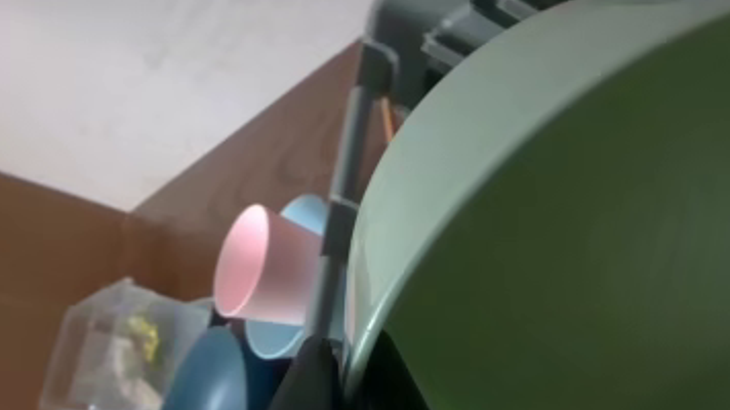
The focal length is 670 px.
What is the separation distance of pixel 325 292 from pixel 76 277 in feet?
3.469

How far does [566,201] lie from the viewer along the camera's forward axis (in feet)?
0.451

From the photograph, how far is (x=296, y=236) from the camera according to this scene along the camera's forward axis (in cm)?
44.1

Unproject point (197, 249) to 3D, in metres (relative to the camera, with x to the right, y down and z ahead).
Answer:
(-0.212, 0.055, 0.841)

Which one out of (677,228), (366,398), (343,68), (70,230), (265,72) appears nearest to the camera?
(366,398)

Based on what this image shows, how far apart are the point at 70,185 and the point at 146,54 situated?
1.935 feet

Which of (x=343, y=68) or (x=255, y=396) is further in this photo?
(x=343, y=68)

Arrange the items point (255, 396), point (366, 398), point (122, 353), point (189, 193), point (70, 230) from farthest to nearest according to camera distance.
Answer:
point (70, 230), point (189, 193), point (122, 353), point (255, 396), point (366, 398)

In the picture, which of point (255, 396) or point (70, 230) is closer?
point (255, 396)

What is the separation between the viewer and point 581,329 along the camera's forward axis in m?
0.151

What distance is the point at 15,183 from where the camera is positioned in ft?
3.980

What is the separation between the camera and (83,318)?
879mm

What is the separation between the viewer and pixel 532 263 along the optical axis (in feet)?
0.468

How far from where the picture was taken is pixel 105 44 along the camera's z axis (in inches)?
27.97

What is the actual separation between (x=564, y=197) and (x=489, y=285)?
2.4 cm

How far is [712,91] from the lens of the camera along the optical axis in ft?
0.411

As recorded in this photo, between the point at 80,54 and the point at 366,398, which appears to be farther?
the point at 80,54

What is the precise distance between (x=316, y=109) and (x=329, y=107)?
0.027m

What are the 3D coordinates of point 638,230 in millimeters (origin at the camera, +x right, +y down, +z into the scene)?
(58, 5, 145)

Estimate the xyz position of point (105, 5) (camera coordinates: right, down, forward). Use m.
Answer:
(-0.261, -0.201, 0.641)

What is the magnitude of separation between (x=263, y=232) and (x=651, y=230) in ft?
1.040

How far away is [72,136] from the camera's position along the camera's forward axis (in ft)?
3.219

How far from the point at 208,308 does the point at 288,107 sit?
0.232m
